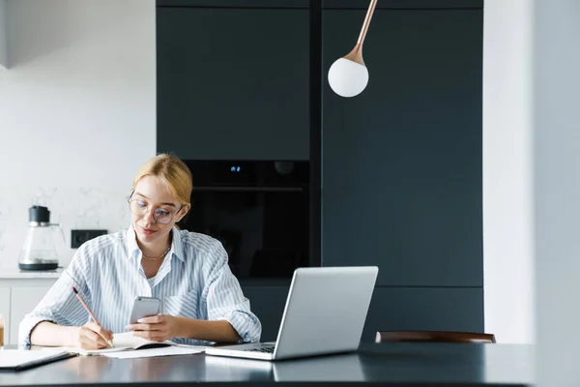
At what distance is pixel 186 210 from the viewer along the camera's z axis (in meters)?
2.28

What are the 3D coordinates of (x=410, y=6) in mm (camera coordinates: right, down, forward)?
(591, -919, 3652)

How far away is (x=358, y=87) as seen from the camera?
2.22m

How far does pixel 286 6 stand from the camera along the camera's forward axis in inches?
143

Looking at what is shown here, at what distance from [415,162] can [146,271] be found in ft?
5.85

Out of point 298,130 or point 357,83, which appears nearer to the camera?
point 357,83

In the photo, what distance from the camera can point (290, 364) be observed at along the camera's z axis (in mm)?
1569

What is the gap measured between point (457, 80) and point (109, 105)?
74.6 inches

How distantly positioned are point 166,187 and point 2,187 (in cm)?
229

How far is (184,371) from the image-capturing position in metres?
1.46

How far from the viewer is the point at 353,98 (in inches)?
143

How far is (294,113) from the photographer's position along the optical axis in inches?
143

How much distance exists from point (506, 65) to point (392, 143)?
65 centimetres

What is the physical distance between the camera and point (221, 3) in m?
3.63

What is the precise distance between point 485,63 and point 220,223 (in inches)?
60.2

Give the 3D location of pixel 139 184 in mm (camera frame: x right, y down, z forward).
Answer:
(-448, -27, 2215)

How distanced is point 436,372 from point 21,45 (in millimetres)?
3399

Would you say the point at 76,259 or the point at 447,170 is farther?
the point at 447,170

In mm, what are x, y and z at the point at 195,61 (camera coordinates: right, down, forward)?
(-458, -642, 3615)

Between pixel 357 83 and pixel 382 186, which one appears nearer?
pixel 357 83

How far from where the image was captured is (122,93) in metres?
4.15
